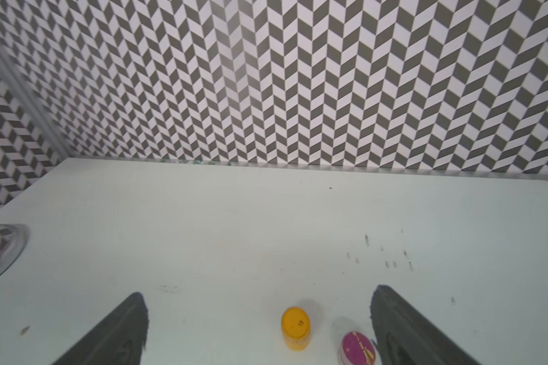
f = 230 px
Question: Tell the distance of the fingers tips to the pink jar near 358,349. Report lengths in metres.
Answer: 0.226 meters

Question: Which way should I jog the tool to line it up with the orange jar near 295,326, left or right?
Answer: right

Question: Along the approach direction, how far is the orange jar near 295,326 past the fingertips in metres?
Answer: 0.106 meters

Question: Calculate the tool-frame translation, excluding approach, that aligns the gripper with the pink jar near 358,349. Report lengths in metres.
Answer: right: 0.114 meters, then down: 0.179 meters

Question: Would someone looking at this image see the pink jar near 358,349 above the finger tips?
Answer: no

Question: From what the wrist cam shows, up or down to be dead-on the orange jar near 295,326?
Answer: down

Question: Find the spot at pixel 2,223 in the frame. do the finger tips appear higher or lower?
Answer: lower

